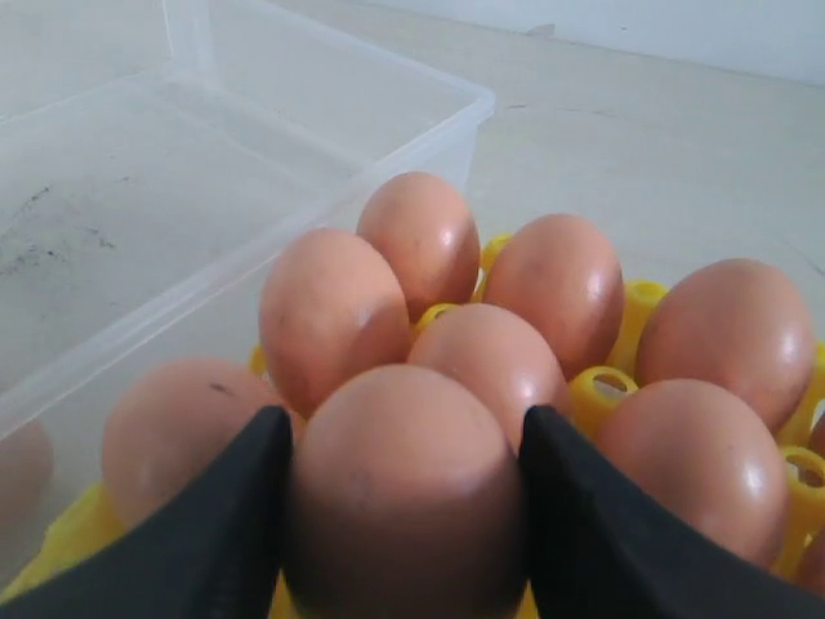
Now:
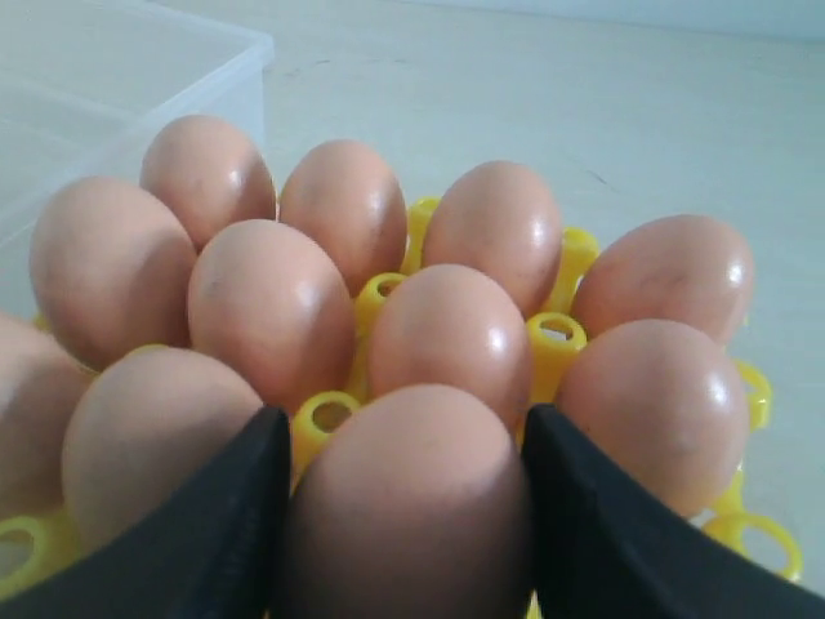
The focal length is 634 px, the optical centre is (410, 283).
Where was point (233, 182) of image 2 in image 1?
[447, 244]
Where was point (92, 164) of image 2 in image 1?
[321, 208]
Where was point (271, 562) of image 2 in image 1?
on the gripper
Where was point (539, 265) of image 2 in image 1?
[780, 392]
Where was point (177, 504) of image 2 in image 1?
on the gripper
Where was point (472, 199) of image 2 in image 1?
[708, 303]
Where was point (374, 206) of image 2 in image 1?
[592, 293]
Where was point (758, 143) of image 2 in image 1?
out of view
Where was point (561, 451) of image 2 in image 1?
on the gripper
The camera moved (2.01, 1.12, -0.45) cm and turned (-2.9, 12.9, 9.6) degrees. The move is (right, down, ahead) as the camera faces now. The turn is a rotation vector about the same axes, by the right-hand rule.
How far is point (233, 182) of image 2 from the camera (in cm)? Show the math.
In image 1: (447, 244)
Lens distortion: small
Corrected for the turn = (447, 244) rotated by (2.9, -12.9, -9.6) degrees = (294, 217)
Shift in x = 294 - 233 = 61 px
Pixels from centre = 294 - 410 = -116 px
Depth = (focal length * move right - pixels from centre * move ahead) / shift = (634 * 2.01 - (-116) * (-0.45)) / 61 = (1274.34 - 52.2) / 61 = 1222.14 / 61 = 20.0 cm
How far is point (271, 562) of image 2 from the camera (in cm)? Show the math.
In image 1: it moves with the camera, so can't triangulate
Depth ~ 10.2 cm
